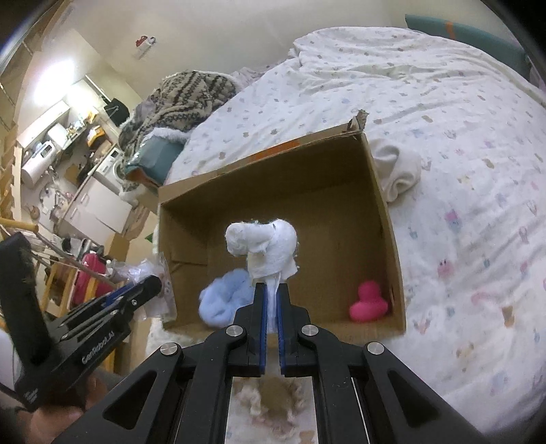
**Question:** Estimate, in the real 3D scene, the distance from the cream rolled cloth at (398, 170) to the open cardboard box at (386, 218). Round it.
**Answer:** about 5 in

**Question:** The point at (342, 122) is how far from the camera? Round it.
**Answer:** about 17 in

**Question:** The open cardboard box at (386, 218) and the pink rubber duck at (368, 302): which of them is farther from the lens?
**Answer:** the pink rubber duck

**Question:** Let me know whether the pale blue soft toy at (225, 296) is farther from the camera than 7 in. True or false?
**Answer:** true

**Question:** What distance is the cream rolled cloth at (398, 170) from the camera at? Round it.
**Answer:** about 9 in

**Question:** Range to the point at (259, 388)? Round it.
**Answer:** about 8 in

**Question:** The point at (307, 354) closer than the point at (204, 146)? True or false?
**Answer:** true

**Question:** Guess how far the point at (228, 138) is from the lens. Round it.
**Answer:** about 24 in

